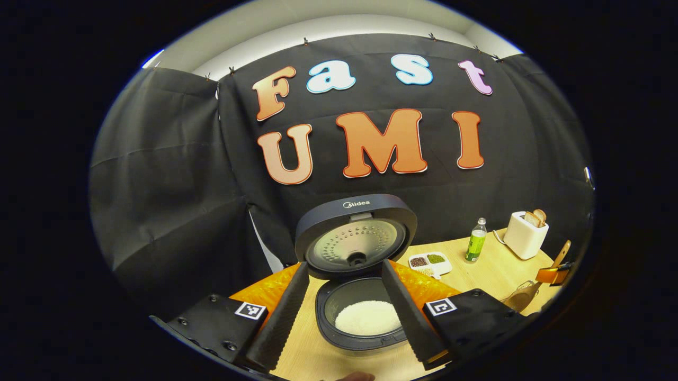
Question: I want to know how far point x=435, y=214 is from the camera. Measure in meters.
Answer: 0.642 meters

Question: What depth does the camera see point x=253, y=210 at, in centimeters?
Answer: 99.5 centimeters

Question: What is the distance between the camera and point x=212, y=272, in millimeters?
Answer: 571 millimeters

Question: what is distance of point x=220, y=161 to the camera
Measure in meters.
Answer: 0.805 meters

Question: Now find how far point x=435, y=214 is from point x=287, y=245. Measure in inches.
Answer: 37.3 inches

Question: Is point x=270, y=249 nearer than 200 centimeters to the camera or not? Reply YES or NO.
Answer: YES

